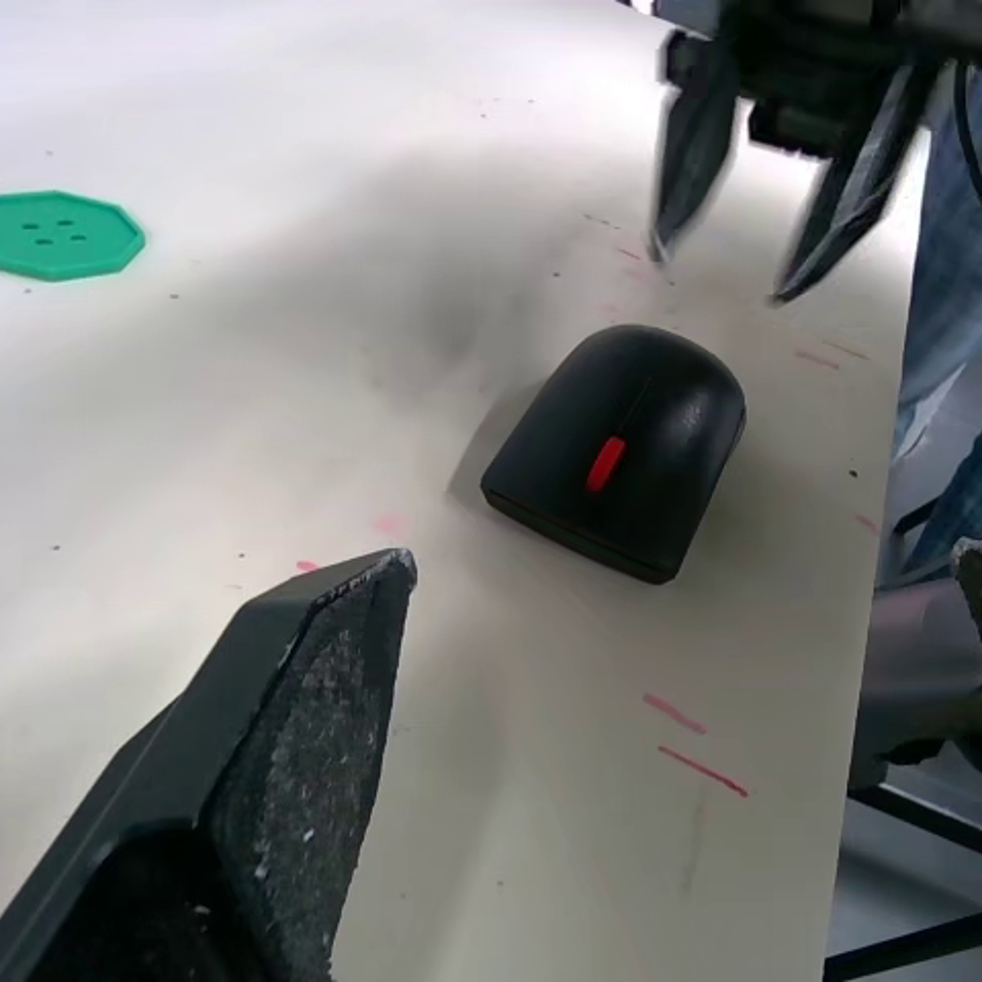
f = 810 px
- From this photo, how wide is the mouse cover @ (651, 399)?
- Maybe 0.061 metres.
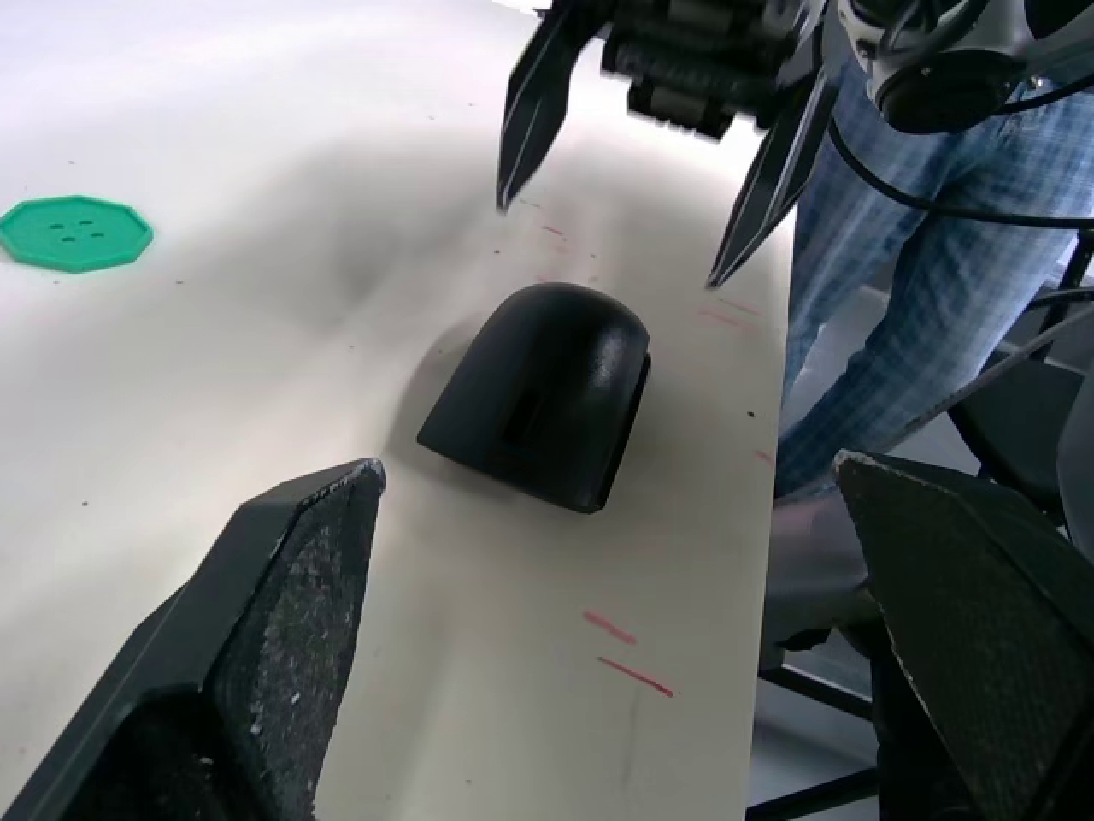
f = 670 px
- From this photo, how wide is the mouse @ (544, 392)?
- Maybe 0.062 metres.
